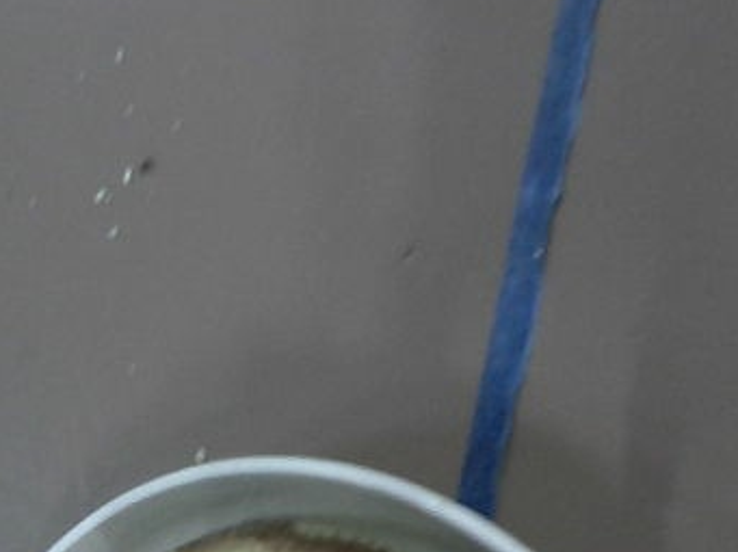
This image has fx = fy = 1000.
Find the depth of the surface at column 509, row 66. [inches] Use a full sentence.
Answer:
The surface at column 509, row 66 has a depth from the camera of 9 inches.
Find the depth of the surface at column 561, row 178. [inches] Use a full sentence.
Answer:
The surface at column 561, row 178 has a depth from the camera of 9 inches.
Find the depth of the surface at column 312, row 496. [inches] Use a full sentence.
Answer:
The surface at column 312, row 496 has a depth from the camera of 8 inches.
